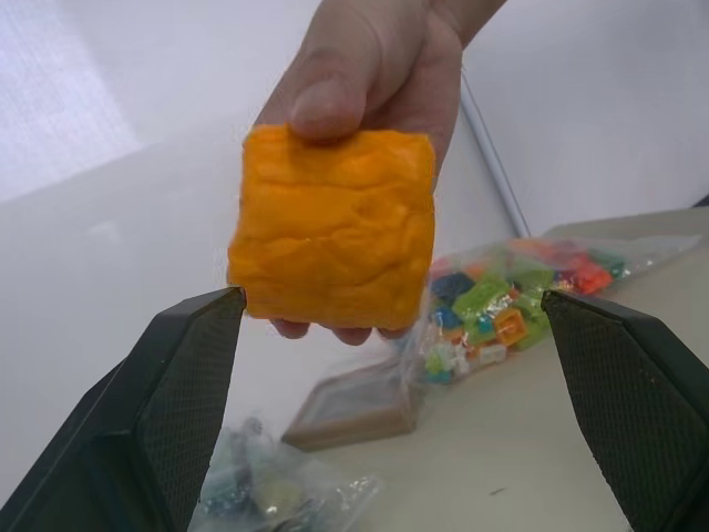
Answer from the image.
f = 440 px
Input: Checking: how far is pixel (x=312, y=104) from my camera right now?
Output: Approximately 11.4 cm.
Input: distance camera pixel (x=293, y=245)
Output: 12.0 cm.
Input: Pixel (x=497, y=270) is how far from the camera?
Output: Its depth is about 57.3 cm.
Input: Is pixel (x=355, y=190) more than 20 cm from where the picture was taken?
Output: no
